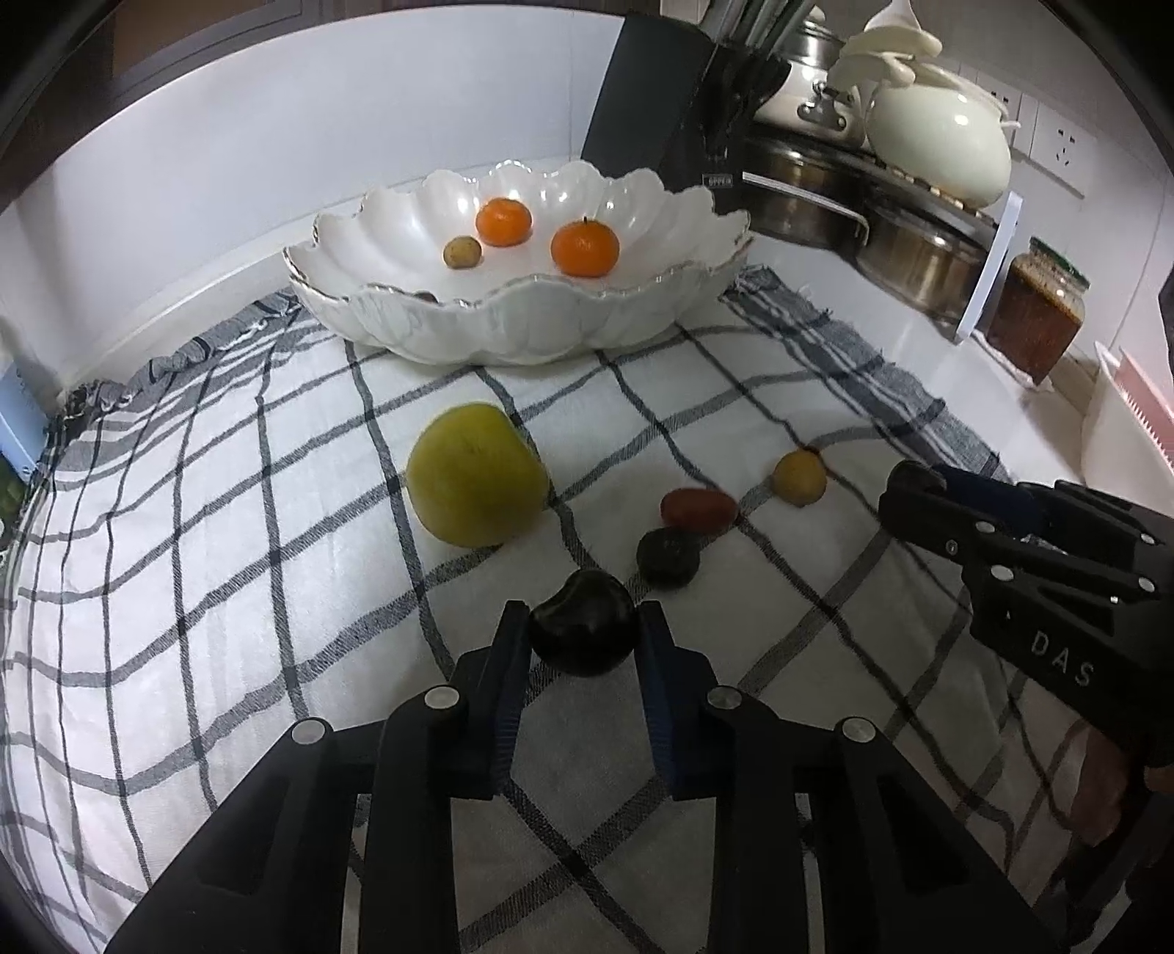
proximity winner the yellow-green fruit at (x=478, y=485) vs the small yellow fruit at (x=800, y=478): The yellow-green fruit.
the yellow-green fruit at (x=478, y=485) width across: 0.04 m.
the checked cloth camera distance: 0.15 m.
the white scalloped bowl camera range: 0.16 m.
